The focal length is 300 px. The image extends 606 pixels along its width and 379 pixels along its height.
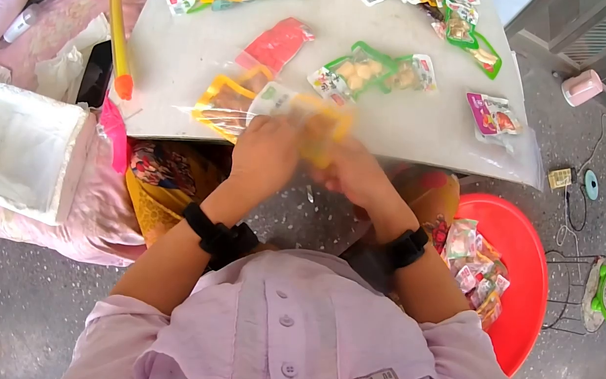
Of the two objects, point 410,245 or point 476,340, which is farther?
point 410,245

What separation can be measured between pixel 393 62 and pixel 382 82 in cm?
3.9

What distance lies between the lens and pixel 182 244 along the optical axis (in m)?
0.301

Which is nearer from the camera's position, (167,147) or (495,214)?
(167,147)

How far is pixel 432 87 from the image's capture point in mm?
464

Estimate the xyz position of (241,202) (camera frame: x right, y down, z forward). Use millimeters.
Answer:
(-70, 14, 338)

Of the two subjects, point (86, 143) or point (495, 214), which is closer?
point (86, 143)

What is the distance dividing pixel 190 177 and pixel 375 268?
0.343 metres

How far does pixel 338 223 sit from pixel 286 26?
0.602 meters

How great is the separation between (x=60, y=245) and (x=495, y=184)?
129.5 centimetres

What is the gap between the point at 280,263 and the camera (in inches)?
13.66

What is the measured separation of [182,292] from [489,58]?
0.674m

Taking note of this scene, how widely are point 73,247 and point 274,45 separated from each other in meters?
0.500

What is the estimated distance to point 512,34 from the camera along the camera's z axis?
3.576 ft

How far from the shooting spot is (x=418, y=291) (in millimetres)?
340

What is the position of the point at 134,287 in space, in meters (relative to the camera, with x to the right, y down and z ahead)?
(-0.180, 0.102, 0.272)

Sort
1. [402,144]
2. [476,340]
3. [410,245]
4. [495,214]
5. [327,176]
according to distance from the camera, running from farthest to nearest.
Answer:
[495,214] > [402,144] > [327,176] > [410,245] > [476,340]

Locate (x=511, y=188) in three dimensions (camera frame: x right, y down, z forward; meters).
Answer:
(0.812, -0.023, 0.963)

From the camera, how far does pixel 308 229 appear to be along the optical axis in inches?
34.30

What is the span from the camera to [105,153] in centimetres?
44.9

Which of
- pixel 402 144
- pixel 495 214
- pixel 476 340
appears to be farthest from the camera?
pixel 495 214

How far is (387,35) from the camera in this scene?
49.1cm

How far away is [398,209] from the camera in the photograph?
347 mm
